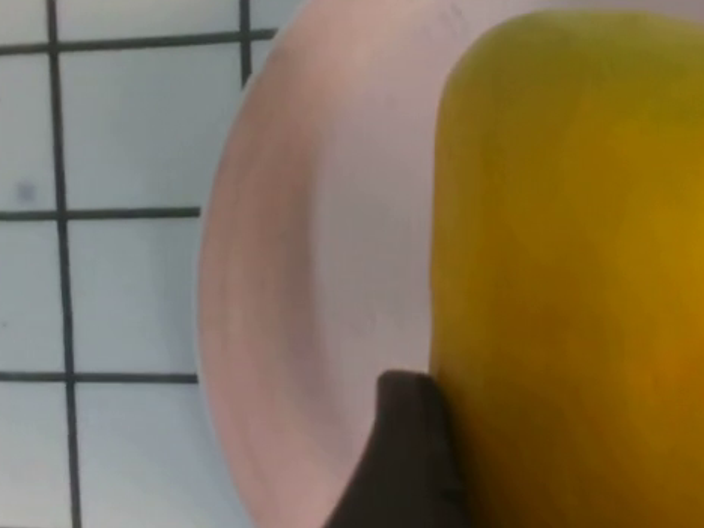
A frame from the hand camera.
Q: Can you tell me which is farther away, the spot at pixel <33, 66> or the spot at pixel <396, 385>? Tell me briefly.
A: the spot at pixel <33, 66>
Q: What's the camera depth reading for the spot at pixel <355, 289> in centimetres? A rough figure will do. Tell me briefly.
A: 21cm.
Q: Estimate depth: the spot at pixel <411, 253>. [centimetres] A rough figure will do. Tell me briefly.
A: The depth is 21cm.
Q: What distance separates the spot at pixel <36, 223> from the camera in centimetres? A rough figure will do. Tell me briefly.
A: That's 23cm.
